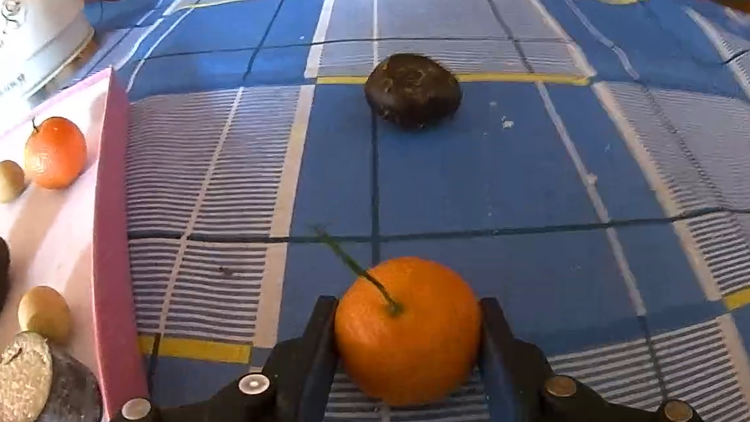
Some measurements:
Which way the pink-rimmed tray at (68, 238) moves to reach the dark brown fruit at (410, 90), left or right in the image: right.
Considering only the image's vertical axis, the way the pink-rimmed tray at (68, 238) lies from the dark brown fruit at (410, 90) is down.
